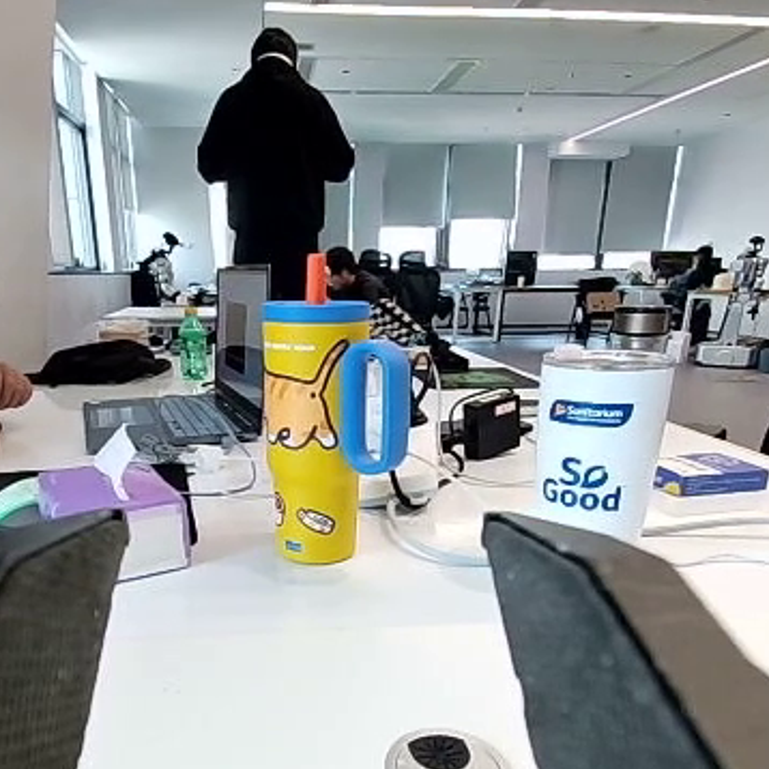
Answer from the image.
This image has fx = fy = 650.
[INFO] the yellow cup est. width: 114 millimeters
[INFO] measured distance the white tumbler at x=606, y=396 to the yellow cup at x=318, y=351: 202 millimeters
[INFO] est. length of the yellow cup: 207 millimeters
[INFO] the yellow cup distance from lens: 485 millimeters
